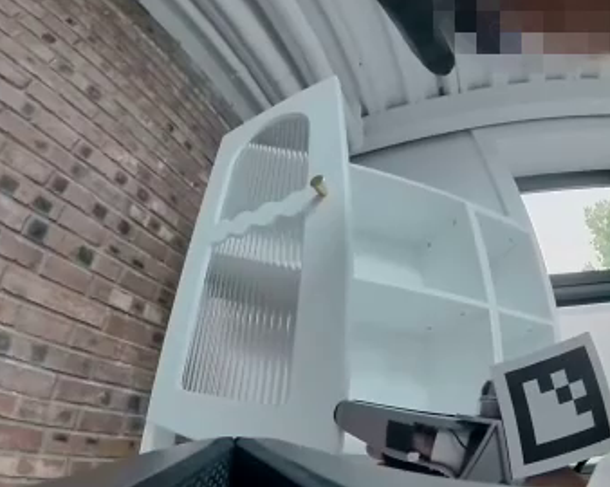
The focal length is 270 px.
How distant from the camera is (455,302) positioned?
0.594 meters

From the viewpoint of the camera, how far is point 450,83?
146.3 centimetres

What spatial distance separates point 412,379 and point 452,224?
46.8 centimetres

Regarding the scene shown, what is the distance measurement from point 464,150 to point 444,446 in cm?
164.7

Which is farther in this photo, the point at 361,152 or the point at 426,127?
the point at 361,152

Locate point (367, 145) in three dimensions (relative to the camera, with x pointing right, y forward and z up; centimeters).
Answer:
(37.0, 162.8, 57.6)

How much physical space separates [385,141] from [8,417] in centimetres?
190.8

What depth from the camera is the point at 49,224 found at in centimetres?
42.0

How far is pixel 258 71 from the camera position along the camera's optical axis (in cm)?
112.2

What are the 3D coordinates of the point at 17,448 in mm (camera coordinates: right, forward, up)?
(-514, 227, -357)

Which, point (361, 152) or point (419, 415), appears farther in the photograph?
point (361, 152)

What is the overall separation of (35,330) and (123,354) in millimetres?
217

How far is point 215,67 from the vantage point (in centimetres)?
112.4

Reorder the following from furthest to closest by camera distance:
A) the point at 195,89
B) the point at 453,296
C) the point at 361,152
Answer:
the point at 361,152 → the point at 195,89 → the point at 453,296

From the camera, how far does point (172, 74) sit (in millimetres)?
898

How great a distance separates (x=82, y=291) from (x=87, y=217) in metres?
0.177

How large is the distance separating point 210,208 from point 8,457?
24.98 inches

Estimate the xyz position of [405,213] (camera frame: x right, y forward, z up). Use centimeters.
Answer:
(30.2, 84.3, 9.4)

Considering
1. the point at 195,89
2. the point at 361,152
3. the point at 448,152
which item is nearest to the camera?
the point at 195,89

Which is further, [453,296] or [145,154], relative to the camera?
[145,154]

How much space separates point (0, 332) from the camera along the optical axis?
0.279 metres

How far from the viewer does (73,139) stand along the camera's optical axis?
503 millimetres

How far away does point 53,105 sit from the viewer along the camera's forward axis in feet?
1.516
